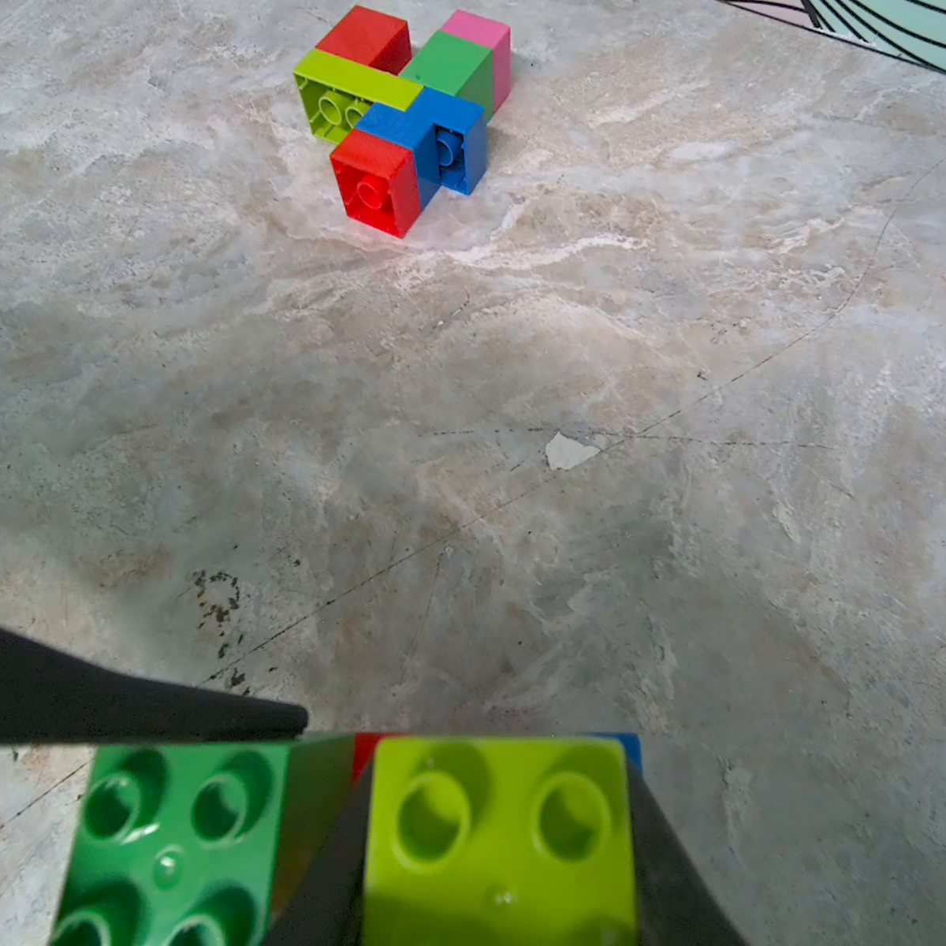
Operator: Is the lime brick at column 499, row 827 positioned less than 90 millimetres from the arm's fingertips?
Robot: Yes.
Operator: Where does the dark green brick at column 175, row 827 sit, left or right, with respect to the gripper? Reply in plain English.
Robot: Left, I think.
